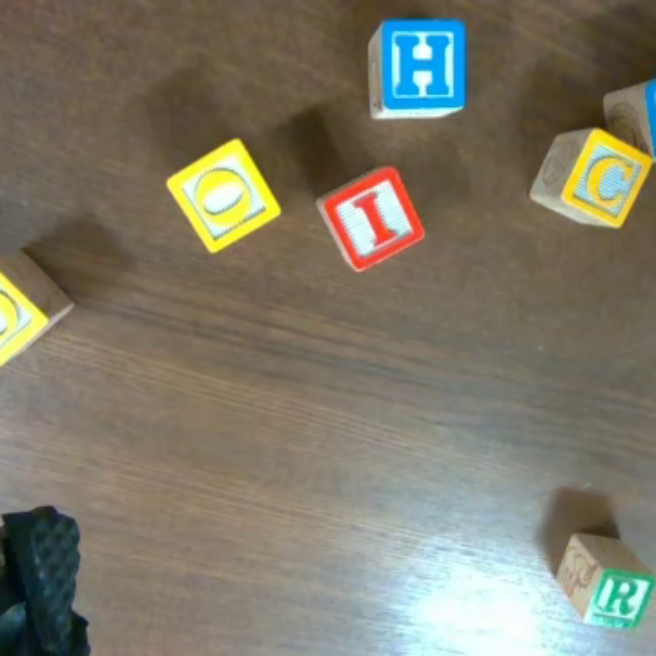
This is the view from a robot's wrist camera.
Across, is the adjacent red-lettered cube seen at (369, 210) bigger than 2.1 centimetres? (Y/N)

Y

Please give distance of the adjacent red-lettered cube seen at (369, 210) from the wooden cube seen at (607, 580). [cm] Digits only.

20.2

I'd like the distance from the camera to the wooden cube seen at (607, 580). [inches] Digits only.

10.7

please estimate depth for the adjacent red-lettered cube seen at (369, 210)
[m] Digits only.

0.219

